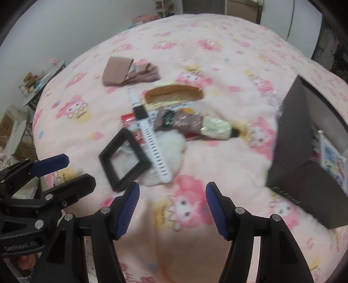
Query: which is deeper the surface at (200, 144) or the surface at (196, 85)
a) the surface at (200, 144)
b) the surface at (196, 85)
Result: b)
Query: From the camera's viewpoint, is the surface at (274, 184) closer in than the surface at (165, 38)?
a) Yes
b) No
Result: a)
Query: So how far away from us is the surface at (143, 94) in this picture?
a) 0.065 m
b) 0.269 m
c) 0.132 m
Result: b)
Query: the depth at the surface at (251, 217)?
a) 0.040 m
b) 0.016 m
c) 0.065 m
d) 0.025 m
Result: c)
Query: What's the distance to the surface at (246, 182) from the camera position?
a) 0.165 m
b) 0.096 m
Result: a)
